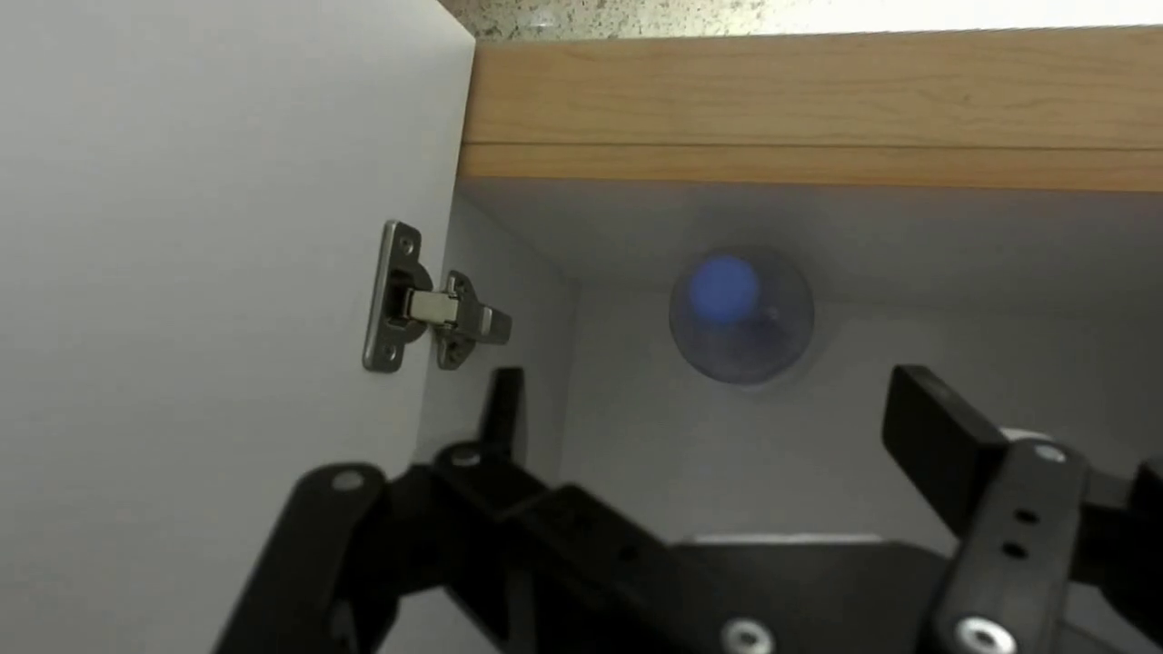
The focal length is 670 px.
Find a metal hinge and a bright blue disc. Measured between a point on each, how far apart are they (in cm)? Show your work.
Metal hinge: pixel (431, 309), depth ≈ 29.1 cm
Bright blue disc: pixel (723, 288), depth ≈ 29.7 cm
Offset in the image plane ≈ 12.9 cm
Depth offset = 29.7 − 29.1 = 0.6 cm
Straight-line distance = √(offset in the image plane² + depth offset²) = √(12.9² + 0.6²) = 12.9 cm
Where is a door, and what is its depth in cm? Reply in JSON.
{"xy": [201, 228], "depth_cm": 19.0}
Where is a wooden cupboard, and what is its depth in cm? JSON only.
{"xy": [809, 105], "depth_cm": 28.2}
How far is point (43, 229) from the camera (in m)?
0.152
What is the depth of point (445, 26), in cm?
29.6
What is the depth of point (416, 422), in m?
0.295
